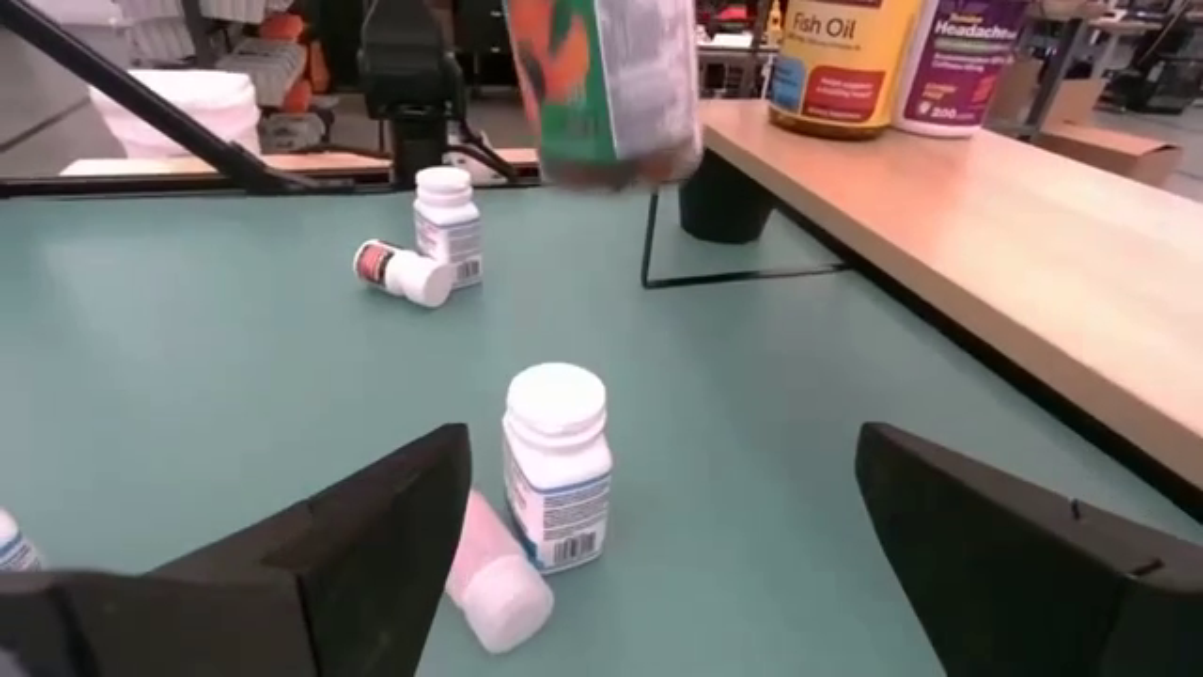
How wide do my fingers need to spread to hold the white bottle located at [557, 450]? Give it in m. Round it. Return JSON.
=> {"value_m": 0.04}
Please, the length of the white bottle located at [557, 450]? Give it in m. Round it. Return JSON.
=> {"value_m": 0.09}
Could you tell me how far apart the white bottle located at [557, 450] and the white-capped bottle located at [19, 553] really are? Give it in m. Round it. Return JSON.
=> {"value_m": 0.18}
Tell me the distance from the viewpoint to the white bottle located at [557, 450]. Give it in m. Round it. Return JSON.
=> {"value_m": 0.23}
